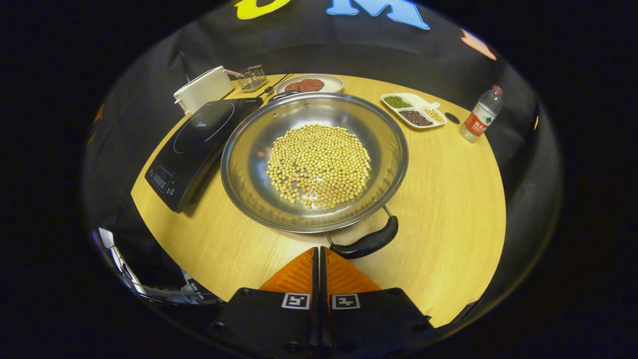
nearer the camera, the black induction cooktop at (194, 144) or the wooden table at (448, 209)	The wooden table
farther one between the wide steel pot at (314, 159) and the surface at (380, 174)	The wide steel pot at (314, 159)
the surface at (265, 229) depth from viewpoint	221 millimeters
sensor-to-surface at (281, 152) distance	261 millimeters
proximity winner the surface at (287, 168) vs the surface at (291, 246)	The surface at (291, 246)
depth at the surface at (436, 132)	294 millimeters
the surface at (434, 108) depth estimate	322 millimeters
